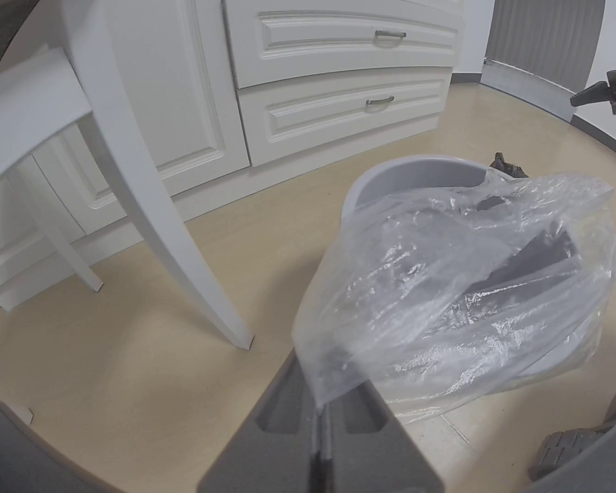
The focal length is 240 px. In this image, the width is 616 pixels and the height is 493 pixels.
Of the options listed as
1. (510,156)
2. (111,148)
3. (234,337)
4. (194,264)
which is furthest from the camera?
(510,156)

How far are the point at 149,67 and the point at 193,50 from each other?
8.1 centimetres

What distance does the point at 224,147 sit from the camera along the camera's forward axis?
0.459 m

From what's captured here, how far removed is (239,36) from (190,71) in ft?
0.344

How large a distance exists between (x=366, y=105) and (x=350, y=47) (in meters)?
0.174

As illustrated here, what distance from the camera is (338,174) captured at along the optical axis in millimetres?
630

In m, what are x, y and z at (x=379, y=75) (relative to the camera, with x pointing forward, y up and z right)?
(0.511, 0.449, 0.187)

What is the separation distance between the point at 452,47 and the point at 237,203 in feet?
2.834

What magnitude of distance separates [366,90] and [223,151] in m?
0.402

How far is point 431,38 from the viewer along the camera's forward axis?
48.2 centimetres

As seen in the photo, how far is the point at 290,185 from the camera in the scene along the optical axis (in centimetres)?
60.9

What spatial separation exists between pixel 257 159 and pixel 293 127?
0.115m

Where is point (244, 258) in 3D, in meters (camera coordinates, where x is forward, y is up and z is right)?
(0.465, -0.024, -0.125)

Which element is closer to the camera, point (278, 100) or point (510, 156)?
point (278, 100)

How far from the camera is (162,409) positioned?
0.948ft

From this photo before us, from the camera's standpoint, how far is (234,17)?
0.281 m

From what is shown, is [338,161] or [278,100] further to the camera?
[338,161]

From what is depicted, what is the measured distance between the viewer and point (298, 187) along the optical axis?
602 mm

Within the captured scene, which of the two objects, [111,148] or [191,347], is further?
[191,347]

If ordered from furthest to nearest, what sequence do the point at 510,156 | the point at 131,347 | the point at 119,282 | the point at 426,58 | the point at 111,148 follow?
1. the point at 510,156
2. the point at 426,58
3. the point at 119,282
4. the point at 131,347
5. the point at 111,148

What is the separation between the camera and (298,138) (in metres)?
0.535

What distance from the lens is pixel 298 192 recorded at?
1.930 feet

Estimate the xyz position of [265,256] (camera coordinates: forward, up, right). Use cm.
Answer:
(46.7, -2.0, -8.5)
